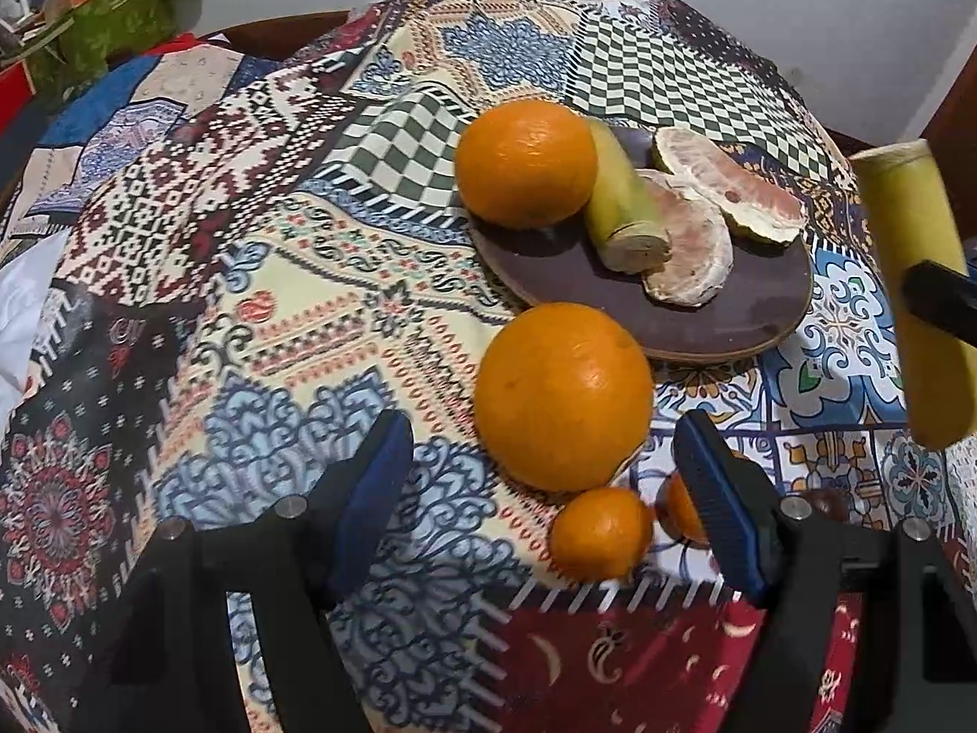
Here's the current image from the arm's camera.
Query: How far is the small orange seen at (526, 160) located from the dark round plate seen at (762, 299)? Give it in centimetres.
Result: 13.8 cm.
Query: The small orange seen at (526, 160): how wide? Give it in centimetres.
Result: 6.4 cm.
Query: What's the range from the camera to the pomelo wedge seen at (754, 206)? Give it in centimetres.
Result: 24.1 cm.
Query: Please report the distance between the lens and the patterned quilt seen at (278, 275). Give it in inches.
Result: 6.4 in.
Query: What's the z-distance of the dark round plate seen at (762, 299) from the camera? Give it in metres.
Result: 0.215 m.
